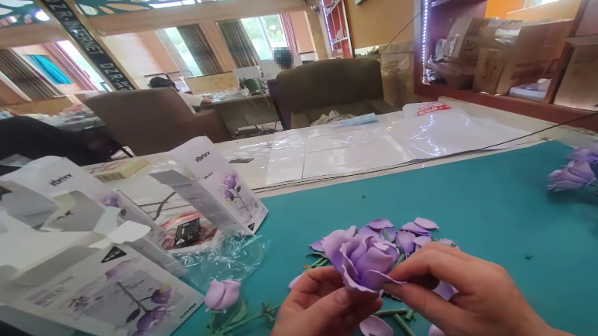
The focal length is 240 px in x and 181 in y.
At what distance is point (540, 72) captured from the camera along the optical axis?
738 mm

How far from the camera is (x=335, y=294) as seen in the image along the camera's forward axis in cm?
19.5

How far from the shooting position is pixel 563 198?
371 mm

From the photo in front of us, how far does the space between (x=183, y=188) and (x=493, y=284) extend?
1.411ft

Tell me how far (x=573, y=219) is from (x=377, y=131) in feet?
2.423

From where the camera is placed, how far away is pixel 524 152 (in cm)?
55.3

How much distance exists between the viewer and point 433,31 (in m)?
1.197

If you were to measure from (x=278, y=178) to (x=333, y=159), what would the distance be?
0.206 metres

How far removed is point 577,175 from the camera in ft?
1.082

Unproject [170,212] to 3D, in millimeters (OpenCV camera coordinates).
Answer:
(-309, 152, 678)

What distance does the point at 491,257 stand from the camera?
0.297m

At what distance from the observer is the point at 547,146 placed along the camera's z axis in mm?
546

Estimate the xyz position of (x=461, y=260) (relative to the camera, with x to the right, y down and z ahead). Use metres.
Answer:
(0.113, 0.087, 0.146)

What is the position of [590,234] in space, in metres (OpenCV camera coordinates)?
(0.445, 0.135, 0.279)

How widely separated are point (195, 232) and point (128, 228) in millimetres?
241

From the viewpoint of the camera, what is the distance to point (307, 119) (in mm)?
1856
